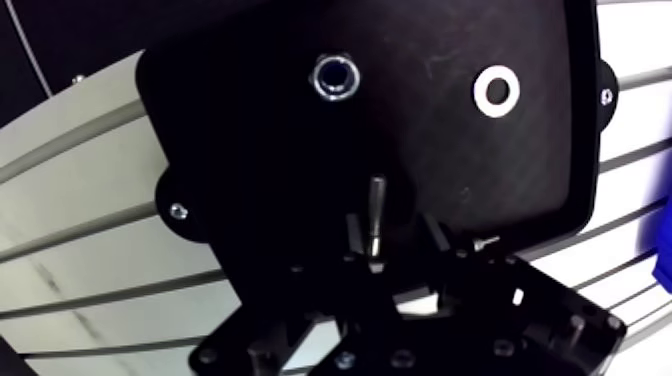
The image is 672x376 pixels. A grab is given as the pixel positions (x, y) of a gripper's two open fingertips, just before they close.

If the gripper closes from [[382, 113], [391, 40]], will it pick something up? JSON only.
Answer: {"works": false, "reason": "misses"}

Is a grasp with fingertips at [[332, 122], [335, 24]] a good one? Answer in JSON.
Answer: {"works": true}

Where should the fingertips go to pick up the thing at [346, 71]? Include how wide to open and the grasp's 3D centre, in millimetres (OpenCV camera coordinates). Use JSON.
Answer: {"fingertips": [[289, 96], [378, 52]], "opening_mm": 40, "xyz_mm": [5, -47, 148]}

